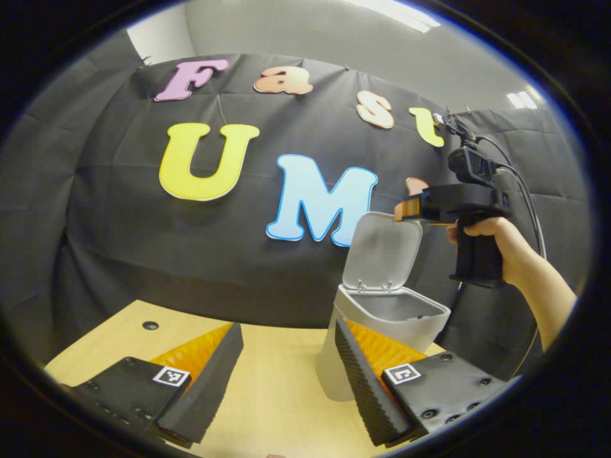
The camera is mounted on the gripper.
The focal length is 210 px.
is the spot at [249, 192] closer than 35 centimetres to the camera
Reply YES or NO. NO
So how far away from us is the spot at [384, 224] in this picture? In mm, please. It's about 479 millimetres away.
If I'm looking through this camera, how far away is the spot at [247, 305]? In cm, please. Depth: 67.0 centimetres.
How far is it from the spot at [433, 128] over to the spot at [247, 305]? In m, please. Just about 1.381 metres.
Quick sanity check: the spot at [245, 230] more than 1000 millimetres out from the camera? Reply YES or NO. NO
